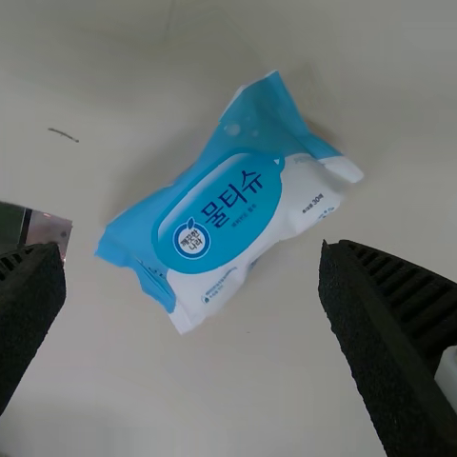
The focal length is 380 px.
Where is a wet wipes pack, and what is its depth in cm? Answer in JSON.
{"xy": [266, 180], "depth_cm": 19.8}
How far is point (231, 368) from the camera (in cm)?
26.6
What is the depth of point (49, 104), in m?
0.255
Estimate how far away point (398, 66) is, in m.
0.242
